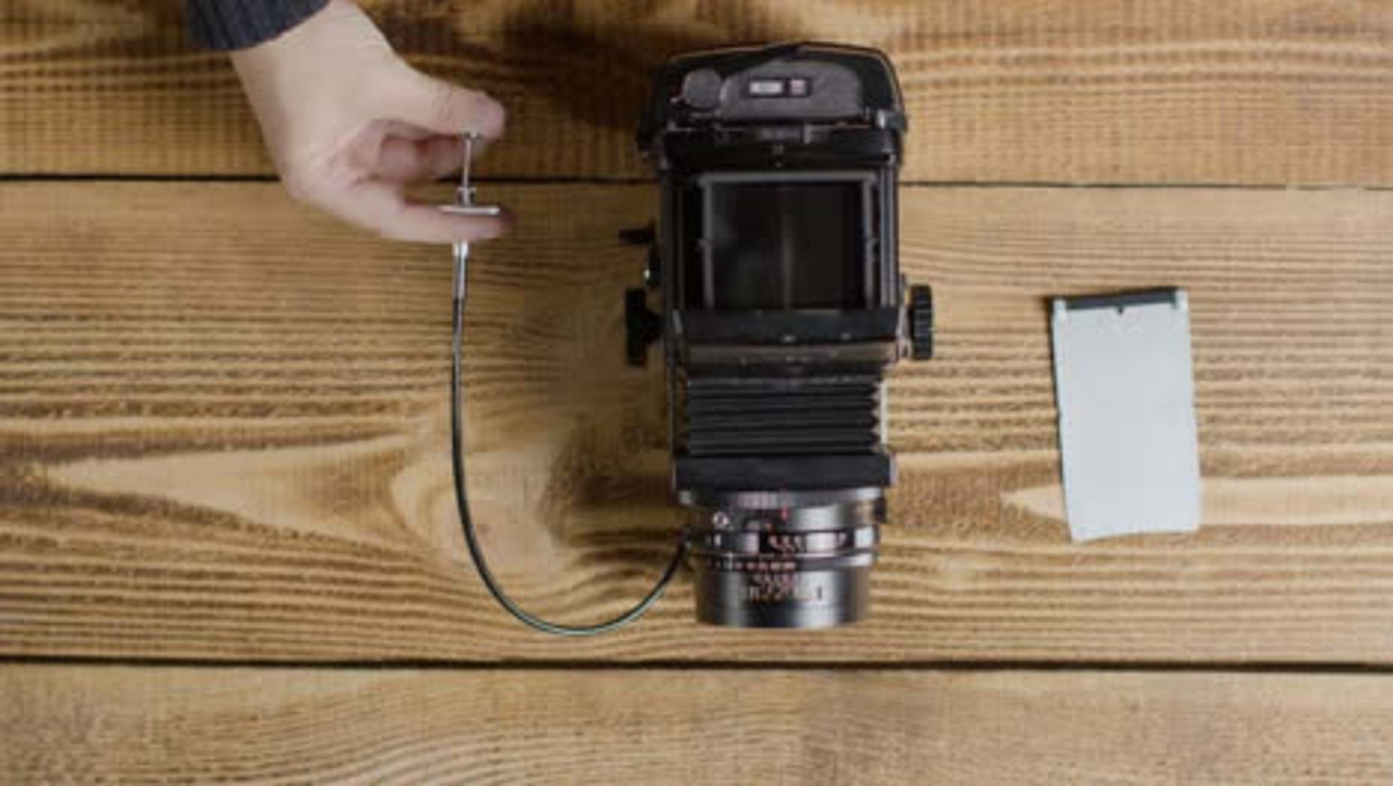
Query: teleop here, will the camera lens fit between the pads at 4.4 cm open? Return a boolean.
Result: False
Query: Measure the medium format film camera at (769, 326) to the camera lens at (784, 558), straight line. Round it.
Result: I get 11 cm.
